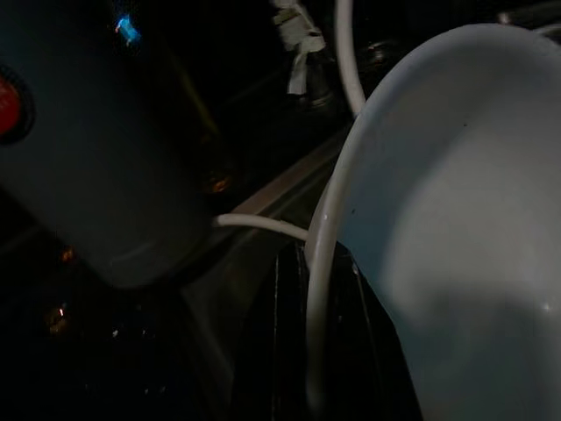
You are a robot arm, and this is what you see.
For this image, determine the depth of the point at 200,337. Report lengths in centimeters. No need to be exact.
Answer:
I'd say 25 cm.
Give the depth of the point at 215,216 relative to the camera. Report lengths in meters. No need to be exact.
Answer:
0.34 m, roughly.
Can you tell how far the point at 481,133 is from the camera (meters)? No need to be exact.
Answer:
Estimated at 0.13 m.
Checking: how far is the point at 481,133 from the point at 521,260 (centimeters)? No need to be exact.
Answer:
Somewhere around 5 cm.
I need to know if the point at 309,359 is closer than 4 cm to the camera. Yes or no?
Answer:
no
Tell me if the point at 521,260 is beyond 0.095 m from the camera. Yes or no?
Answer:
yes
